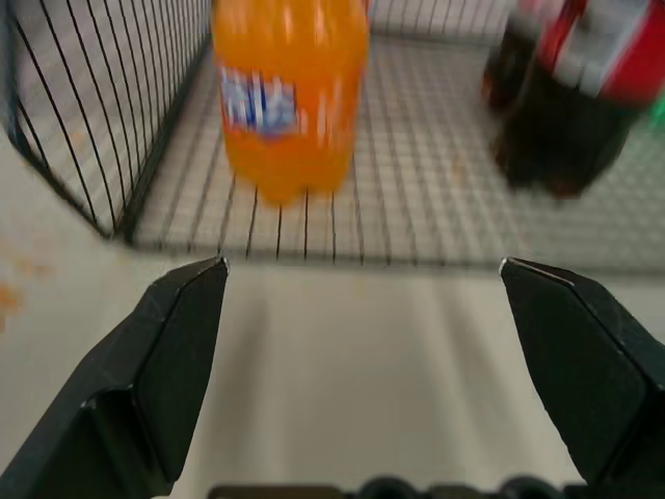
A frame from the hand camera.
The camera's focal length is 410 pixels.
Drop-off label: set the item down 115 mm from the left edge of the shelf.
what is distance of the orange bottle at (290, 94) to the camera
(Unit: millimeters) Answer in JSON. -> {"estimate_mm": 162}
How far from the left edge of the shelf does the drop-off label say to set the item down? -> 115 mm
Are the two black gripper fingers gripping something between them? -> No, the space between the fingers is empty.
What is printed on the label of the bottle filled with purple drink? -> The drink is orange, not purple.
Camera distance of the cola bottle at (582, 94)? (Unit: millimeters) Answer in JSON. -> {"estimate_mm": 185}
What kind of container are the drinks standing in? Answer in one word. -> Basket
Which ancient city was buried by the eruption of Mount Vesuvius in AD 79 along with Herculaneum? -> Pompeii
